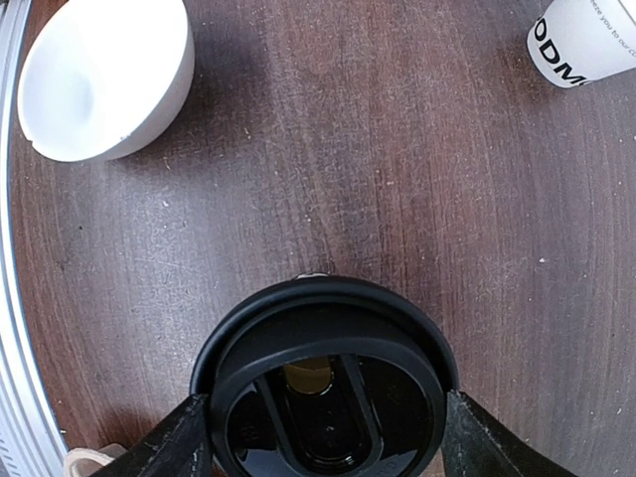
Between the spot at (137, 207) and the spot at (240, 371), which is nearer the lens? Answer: spot at (240, 371)
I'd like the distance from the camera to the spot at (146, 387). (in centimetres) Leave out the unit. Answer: 20.2
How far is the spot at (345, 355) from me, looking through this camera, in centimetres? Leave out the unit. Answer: 8.9
